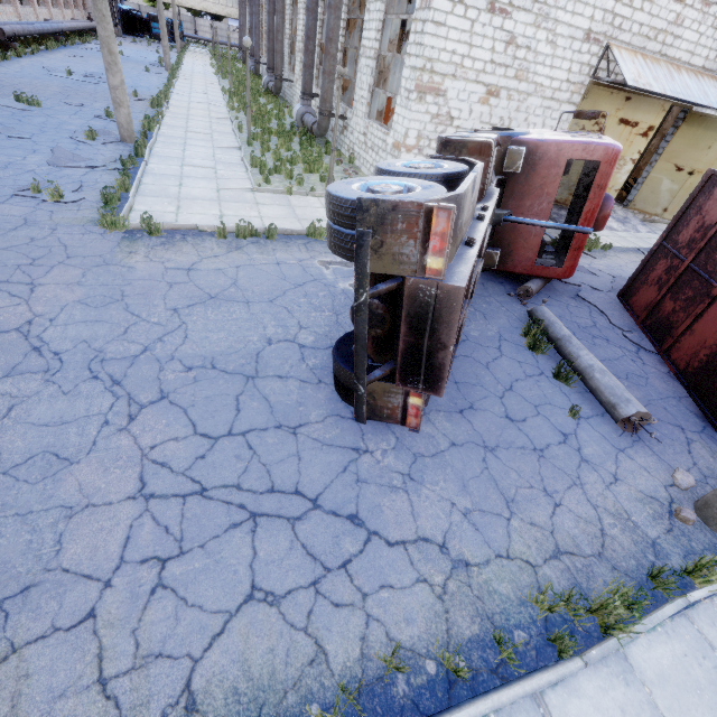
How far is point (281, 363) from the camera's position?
539 centimetres

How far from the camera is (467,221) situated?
4.50m

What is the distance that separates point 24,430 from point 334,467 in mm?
3403

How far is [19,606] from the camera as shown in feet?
9.19

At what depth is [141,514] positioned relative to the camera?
3457mm

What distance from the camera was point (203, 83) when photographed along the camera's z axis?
2730 cm

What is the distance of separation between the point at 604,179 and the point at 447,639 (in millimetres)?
8401

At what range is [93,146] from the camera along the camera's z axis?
1159 centimetres

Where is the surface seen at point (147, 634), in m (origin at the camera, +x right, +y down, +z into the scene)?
(-1.65, 2.16, 2.80)

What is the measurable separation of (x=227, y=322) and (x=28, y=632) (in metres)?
4.19

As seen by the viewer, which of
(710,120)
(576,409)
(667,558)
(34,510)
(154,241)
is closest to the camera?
(34,510)

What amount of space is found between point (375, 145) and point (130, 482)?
46.1ft

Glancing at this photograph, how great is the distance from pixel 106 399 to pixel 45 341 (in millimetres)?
1532

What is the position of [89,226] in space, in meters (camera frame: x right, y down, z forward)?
(-5.67, -2.77, 7.54)

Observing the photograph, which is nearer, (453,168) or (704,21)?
(453,168)

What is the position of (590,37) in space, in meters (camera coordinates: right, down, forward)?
(7.42, -10.25, 11.45)

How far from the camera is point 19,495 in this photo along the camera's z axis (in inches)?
134

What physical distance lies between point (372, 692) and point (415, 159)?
241 inches

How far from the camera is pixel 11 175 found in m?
8.83

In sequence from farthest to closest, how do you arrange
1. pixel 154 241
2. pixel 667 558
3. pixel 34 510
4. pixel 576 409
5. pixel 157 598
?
1. pixel 154 241
2. pixel 576 409
3. pixel 667 558
4. pixel 34 510
5. pixel 157 598

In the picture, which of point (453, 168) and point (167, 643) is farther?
point (453, 168)

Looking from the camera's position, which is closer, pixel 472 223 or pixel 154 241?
pixel 472 223

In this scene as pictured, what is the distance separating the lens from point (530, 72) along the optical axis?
11562 mm
